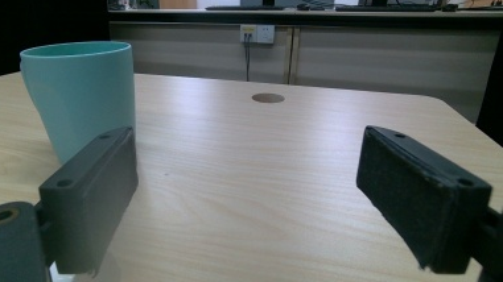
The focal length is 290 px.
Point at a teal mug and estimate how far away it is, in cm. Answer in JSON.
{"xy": [78, 74], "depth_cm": 21.3}
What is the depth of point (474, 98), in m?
1.151
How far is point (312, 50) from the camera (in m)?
1.334
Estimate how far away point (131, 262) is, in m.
0.161
